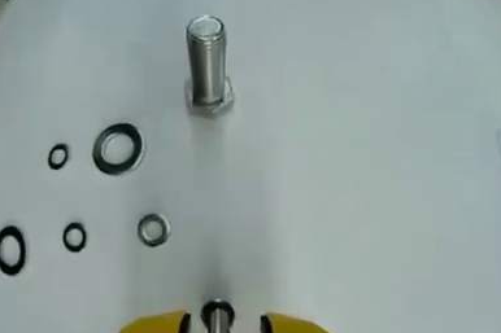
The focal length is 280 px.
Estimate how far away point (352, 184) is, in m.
0.166
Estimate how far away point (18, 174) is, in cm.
16.9
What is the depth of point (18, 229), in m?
0.161
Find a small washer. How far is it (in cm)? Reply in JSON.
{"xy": [153, 219], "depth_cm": 16.2}
